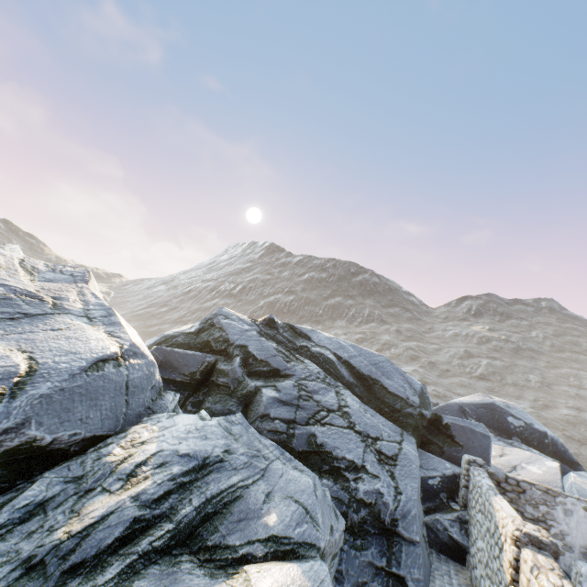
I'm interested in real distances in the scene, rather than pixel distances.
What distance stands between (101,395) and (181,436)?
2072 millimetres

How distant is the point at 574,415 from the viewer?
134 feet

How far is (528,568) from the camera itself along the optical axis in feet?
16.9

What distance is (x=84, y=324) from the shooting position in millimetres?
8852

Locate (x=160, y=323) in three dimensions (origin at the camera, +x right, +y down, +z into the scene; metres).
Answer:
(-35.70, 8.03, 79.06)

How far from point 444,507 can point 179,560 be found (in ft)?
35.2

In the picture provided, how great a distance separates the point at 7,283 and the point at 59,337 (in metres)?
3.04

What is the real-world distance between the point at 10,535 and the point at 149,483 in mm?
1955

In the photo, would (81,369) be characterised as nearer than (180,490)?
No

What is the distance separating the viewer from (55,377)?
237 inches

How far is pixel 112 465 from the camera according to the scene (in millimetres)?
5824

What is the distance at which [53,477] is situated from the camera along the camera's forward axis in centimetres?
550

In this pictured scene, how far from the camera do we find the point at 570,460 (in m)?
16.9

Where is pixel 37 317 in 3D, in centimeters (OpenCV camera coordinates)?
(-712, 68, 816)

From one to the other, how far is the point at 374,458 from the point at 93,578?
795cm

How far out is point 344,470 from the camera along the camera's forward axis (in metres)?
9.15

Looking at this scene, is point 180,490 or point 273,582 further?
point 180,490

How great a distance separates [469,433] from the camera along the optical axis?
528 inches

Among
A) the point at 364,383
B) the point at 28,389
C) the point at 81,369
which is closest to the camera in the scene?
the point at 28,389

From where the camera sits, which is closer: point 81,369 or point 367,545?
point 81,369

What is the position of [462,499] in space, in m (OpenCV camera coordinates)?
(6.23, 7.59, 10.81)

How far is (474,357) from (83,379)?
71261 mm

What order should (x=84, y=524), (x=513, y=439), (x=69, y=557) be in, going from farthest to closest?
(x=513, y=439), (x=84, y=524), (x=69, y=557)
